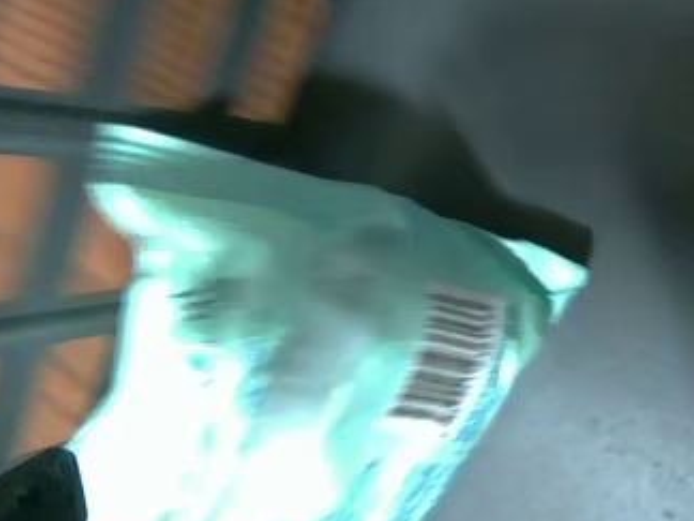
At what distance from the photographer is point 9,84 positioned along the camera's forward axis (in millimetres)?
95

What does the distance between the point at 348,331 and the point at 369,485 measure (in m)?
0.032

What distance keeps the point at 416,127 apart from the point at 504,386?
5.5 cm

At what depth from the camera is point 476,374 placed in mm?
120

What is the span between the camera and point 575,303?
0.425 ft

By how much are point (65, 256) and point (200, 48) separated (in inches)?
1.60

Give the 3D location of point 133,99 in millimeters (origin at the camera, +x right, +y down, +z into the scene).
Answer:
(-33, -25, 110)

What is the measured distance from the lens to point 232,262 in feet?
0.359

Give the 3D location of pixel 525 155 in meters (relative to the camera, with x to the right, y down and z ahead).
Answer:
(0.034, -0.020, 0.131)

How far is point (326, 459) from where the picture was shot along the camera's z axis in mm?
122

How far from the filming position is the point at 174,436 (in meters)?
0.130

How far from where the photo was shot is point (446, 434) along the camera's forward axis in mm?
124

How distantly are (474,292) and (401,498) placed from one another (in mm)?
42

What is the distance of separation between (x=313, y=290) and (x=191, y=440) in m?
0.040

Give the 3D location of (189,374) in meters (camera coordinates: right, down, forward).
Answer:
(-0.027, 0.019, 0.122)

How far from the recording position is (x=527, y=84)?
129 mm

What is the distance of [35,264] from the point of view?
0.373 feet

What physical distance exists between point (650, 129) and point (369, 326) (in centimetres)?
6.0
